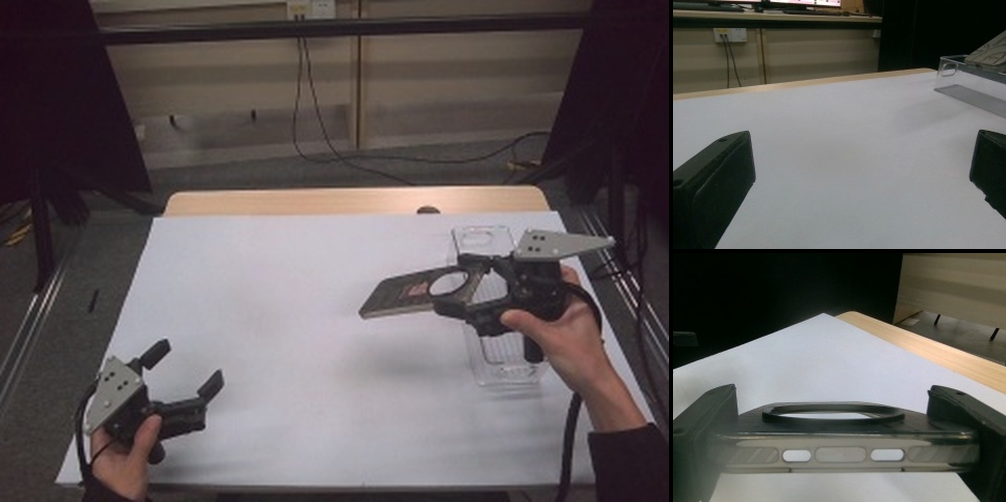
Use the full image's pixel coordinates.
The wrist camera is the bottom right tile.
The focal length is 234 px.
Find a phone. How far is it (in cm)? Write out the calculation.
Location: (835, 448)
Opposite edges: (709, 437), (977, 437)
Apparent size = 977 - 709 = 268 px
Actual size ≈ 7.9 cm
Distance = focal length · actual size / apparent size = 234 · 7.9 / 268 = 6.9 cm
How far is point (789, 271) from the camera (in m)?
1.065
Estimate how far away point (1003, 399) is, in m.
0.333
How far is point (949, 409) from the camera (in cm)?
8.8
